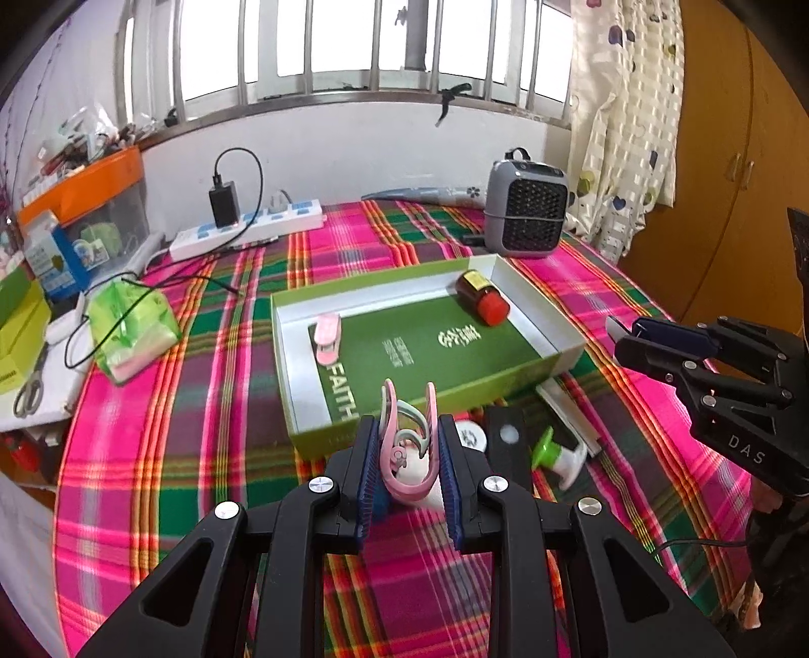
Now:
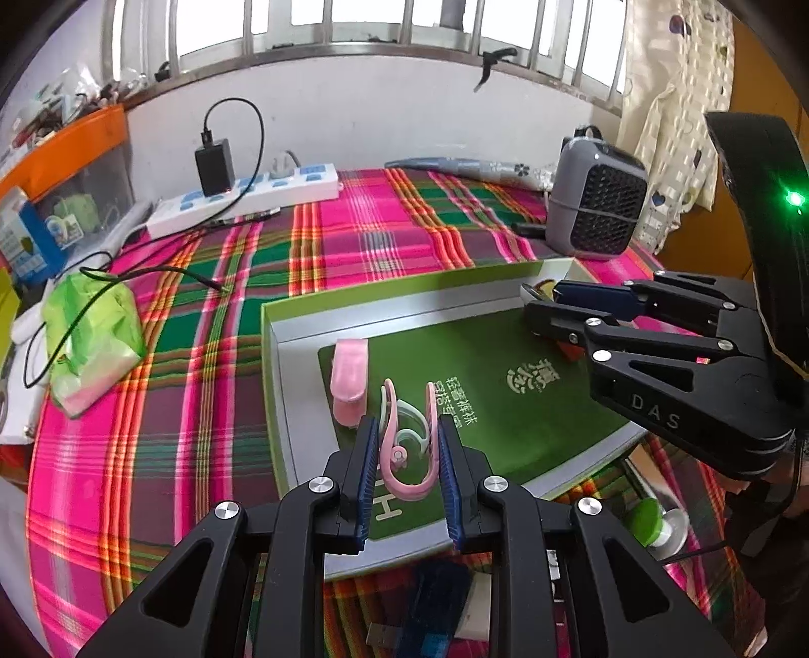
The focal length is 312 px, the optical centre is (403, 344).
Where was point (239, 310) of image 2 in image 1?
[253, 305]
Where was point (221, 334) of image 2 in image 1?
[240, 321]
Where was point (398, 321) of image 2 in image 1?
[365, 306]
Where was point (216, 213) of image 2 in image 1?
[227, 241]
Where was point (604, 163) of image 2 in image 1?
[523, 177]
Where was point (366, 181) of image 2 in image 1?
[345, 212]
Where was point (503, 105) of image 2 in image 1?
[462, 135]
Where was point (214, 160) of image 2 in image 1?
[224, 199]
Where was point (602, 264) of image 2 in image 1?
[538, 261]
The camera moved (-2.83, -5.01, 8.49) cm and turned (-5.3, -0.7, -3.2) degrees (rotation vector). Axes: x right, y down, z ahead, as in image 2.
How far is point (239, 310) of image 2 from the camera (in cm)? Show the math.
Match in image 1: (253, 305)
Lens distortion: too large to triangulate
Depth by eye ≈ 20.7 cm
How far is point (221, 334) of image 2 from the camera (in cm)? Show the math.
Match in image 1: (240, 321)
Lens distortion: too large to triangulate
Depth by eye ≈ 19.2 cm
